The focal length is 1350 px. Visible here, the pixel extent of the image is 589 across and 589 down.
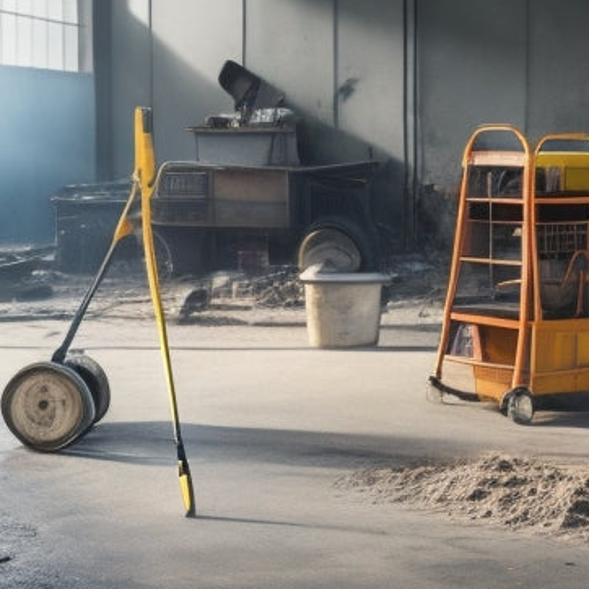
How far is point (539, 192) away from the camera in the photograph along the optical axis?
6767 millimetres

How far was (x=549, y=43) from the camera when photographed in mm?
15457

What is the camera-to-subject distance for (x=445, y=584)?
4279 mm

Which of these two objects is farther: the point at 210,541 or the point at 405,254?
the point at 405,254

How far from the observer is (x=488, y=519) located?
503 centimetres

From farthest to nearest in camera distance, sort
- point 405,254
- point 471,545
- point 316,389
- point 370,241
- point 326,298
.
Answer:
point 405,254 > point 370,241 > point 326,298 > point 316,389 > point 471,545

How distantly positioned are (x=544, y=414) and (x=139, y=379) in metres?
2.38

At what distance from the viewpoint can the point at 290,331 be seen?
10206 millimetres

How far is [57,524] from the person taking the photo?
493 cm

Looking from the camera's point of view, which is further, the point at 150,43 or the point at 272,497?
the point at 150,43

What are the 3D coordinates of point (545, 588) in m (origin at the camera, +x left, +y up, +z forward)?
(-0.77, -0.90, 4.24)

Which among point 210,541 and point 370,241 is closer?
point 210,541

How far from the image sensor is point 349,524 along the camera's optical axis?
497 centimetres

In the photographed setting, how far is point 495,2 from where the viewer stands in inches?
611

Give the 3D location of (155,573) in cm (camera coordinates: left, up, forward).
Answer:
(45, -89, 437)

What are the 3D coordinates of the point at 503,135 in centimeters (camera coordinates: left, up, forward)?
(-240, 183, 1548)

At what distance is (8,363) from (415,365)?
2.56 m

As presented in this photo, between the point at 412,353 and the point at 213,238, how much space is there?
13.6 feet

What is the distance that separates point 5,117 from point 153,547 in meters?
13.7

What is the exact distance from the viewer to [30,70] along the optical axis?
18032 mm

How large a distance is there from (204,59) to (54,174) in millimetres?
3897

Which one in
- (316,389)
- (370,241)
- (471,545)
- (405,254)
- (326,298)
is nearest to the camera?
(471,545)

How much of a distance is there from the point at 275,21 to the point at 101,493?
37.5 feet
